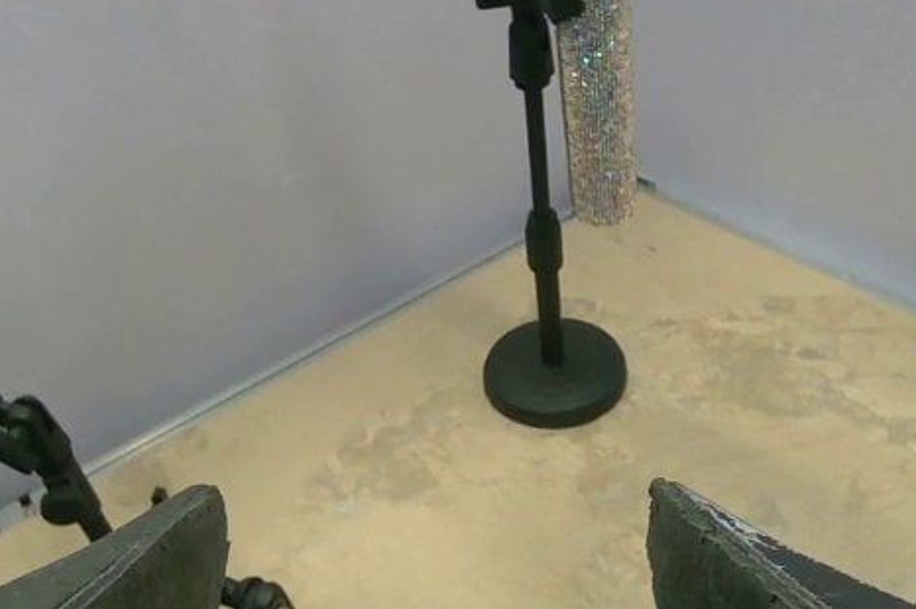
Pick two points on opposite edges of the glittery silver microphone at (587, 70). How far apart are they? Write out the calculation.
True span ≈ 3.8 cm
Endpoints: (561, 71), (630, 69)
Apparent span = √((630 - 561)² + (71 - 69)²) = 69 px
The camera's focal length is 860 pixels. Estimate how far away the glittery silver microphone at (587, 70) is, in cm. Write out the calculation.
Depth = focal length · true span / apparent span = 860 · 3.8 / 69 = 47.4 cm
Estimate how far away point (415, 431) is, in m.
0.645
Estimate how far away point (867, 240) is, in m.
0.718
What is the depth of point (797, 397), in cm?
62.2
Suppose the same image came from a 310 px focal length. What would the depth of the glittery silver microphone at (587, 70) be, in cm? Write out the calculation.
Depth = focal length · true span / apparent span = 310 · 3.8 / 69 = 17.1 cm
